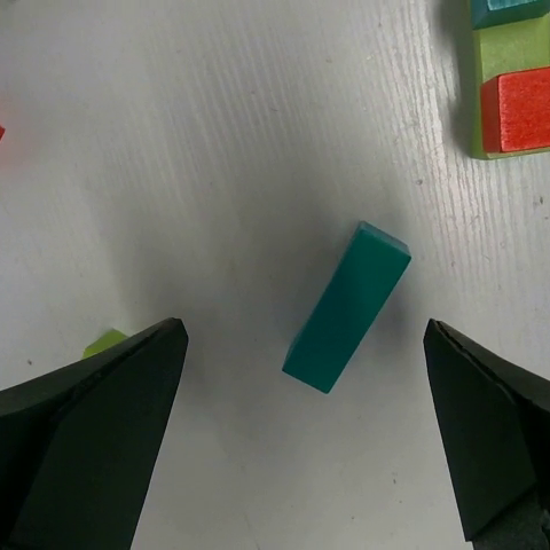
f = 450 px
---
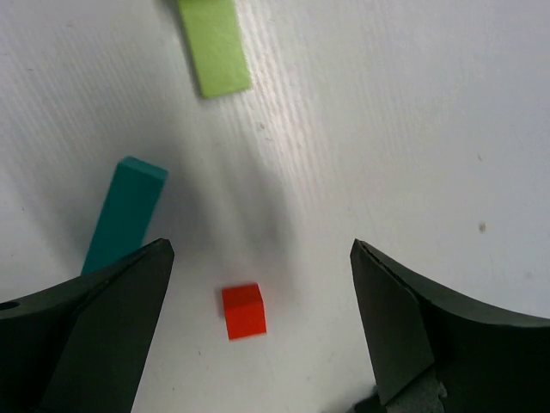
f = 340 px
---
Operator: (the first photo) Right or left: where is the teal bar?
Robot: Right
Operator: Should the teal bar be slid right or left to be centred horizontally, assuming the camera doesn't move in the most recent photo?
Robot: Right
